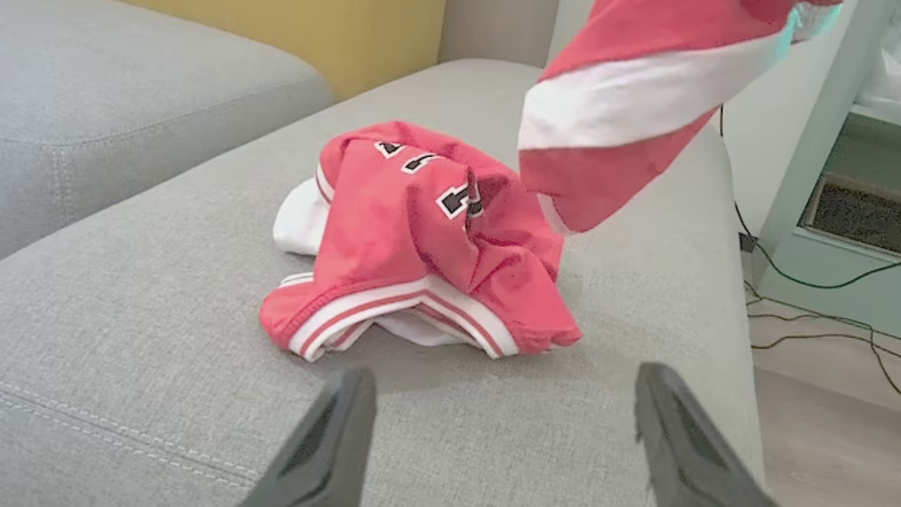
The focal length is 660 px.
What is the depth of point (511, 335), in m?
0.387
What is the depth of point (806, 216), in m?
1.360
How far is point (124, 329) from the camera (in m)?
0.383
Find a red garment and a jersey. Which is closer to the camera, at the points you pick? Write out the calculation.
Red garment: pixel (661, 44), depth ~ 23.5 cm
Jersey: pixel (421, 244), depth ~ 35.0 cm
Comparison: 23.5 < 35.0
Closer to the camera: red garment
